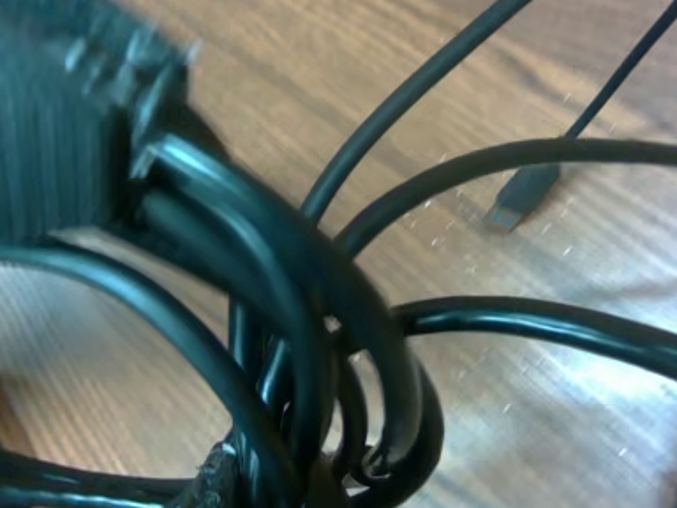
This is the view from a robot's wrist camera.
**Identify the one closer to the camera: point (332, 80) or point (409, 217).**
Point (409, 217).

**Find which of point (355, 126) and point (635, 378) lies farther from the camera.**
Point (355, 126).

**Along the viewing direction, how far away is point (103, 304)? No need to be exact. Don't use digits.**
Three hundred forty-seven millimetres.

**I want to know how far point (237, 455) is from the camera. No need to be exact. Don't use digits.**
Eighty-one millimetres.

